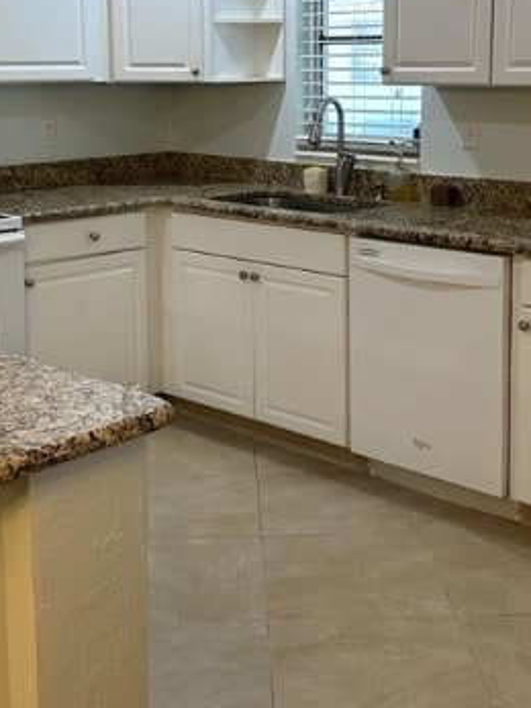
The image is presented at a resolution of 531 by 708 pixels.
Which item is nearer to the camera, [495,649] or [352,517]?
[495,649]

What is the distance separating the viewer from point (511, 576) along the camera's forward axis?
10.2 feet

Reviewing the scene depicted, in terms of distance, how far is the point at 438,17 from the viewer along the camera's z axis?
137 inches

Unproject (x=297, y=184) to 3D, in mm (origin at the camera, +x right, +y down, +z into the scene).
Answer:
(134, -717, 4477)

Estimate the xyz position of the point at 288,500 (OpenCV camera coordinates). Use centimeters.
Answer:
(8, 48, 363)

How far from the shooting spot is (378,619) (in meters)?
2.90

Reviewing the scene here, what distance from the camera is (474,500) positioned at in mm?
3541

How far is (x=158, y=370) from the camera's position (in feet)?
14.5

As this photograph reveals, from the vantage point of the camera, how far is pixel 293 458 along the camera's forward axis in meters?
4.02

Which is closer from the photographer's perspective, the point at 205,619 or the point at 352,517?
the point at 205,619

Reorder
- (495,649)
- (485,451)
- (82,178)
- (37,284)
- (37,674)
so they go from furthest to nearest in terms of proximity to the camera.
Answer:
(82,178) > (37,284) > (485,451) > (495,649) > (37,674)

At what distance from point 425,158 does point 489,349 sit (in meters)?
1.04

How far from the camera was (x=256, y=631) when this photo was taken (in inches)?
112

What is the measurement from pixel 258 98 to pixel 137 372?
4.28 feet

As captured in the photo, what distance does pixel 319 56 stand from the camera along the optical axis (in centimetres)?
441

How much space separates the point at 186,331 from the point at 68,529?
269 centimetres

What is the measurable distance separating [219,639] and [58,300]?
1.66m

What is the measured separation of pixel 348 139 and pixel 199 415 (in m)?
1.29

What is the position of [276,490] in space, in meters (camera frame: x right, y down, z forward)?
(0.04, 0.46, 3.72)

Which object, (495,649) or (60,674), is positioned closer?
(60,674)

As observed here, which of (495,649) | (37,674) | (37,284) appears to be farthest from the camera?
(37,284)

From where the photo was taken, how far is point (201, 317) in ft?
13.8

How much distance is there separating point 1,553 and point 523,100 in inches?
102
